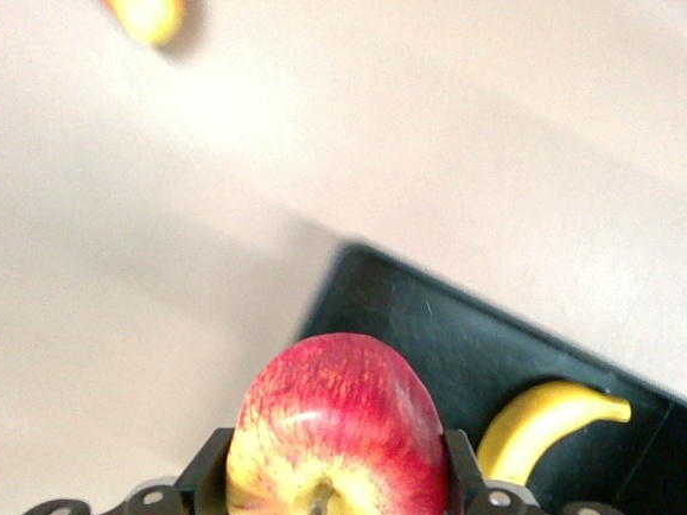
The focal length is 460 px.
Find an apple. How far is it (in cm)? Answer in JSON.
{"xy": [336, 459], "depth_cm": 12.7}
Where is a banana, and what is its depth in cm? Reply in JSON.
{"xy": [555, 408], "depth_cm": 35.5}
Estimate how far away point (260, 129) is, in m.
0.368
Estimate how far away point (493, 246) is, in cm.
37.5
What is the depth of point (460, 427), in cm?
39.7
